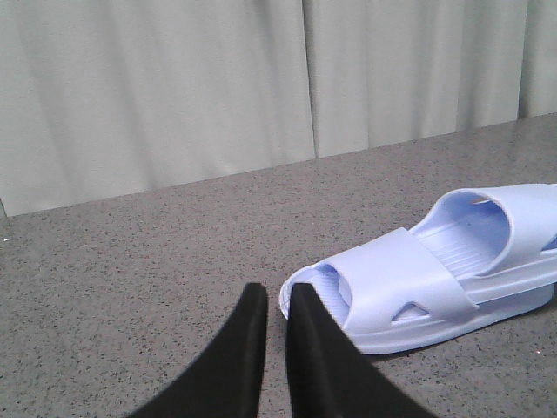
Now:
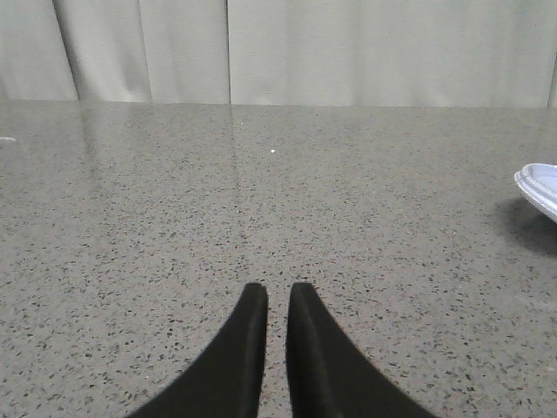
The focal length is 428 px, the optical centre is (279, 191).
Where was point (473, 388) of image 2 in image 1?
out of view
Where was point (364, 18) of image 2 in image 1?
[135, 109]
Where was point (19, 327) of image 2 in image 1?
out of view
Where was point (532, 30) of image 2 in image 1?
[288, 99]
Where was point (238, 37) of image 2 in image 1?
out of view
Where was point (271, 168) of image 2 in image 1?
[59, 318]
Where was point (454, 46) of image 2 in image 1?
[228, 122]
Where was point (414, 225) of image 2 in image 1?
hidden
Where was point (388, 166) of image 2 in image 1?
[183, 279]
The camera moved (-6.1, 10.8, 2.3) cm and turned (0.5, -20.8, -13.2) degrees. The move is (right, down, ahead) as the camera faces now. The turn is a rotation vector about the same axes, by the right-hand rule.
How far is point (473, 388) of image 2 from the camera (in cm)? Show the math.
In image 1: out of view, so can't triangulate
Depth by eye ≈ 18.5 cm
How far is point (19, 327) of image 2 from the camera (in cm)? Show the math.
In image 1: out of view, so can't triangulate
Depth by eye ≈ 22.2 cm
